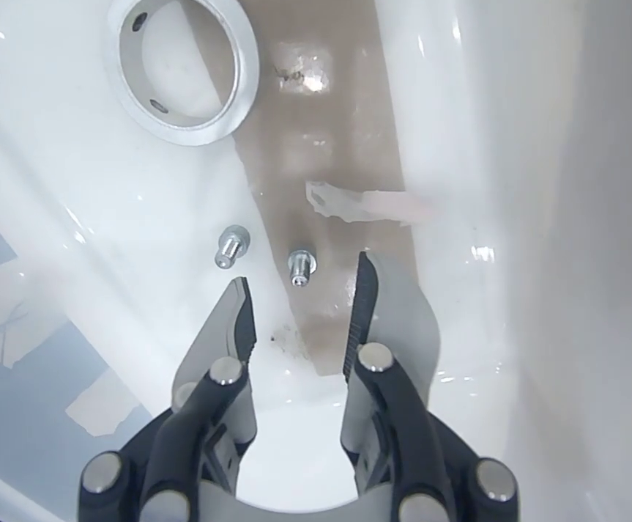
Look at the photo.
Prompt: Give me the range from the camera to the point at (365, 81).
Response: 12.3 cm

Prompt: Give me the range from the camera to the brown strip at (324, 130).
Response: 13.1 cm

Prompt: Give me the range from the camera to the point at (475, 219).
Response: 14.9 cm

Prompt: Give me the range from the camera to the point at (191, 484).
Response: 6.0 cm

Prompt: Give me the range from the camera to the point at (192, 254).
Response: 16.0 cm

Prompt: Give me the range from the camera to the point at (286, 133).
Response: 13.2 cm

